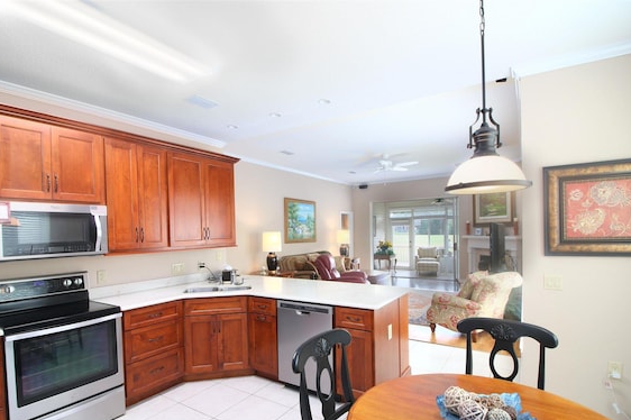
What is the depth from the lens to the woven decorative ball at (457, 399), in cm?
114.8
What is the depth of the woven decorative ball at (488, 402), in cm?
117.1
